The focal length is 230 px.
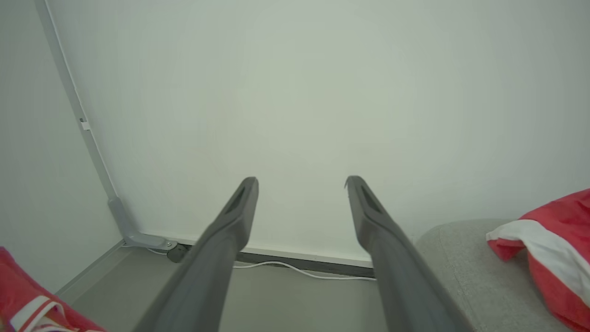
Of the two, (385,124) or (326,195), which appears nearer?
(385,124)

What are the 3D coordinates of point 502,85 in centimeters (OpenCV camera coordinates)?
(33.2, -12.4, 35.4)

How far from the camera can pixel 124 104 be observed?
0.614m

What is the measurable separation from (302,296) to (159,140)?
0.580 metres

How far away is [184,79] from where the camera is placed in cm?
54.4

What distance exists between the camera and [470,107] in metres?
0.384

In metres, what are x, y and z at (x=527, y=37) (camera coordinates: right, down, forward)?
(0.347, -0.189, 0.322)

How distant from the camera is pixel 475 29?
1.101ft

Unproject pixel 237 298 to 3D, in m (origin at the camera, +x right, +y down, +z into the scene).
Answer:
(-0.157, 0.366, 0.609)

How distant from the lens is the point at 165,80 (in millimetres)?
557

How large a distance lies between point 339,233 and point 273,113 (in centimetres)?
35.8

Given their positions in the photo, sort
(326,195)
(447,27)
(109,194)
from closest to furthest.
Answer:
(447,27) → (326,195) → (109,194)

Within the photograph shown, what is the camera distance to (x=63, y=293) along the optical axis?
0.597m

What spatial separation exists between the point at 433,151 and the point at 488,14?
231 mm

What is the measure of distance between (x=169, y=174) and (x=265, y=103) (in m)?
0.385

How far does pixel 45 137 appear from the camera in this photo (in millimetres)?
578

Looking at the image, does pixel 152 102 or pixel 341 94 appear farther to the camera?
pixel 152 102

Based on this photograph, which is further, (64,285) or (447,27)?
(64,285)

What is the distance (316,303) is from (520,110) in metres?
0.586

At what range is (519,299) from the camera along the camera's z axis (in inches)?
9.04

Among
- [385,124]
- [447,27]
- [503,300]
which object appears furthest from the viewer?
[385,124]

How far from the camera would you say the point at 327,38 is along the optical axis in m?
0.416

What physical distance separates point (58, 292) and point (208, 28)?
0.802m
